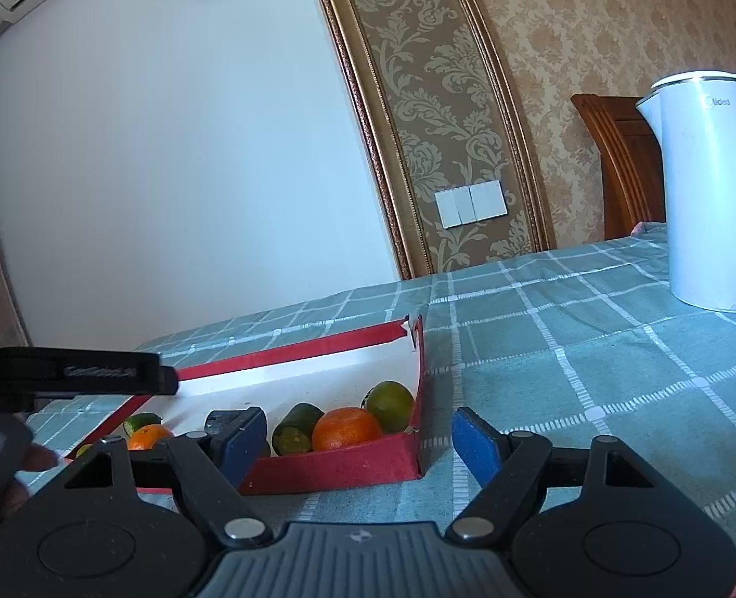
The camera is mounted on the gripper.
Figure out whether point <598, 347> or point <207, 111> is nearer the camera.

point <598, 347>

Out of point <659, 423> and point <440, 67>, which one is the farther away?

point <440, 67>

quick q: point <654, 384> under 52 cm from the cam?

yes

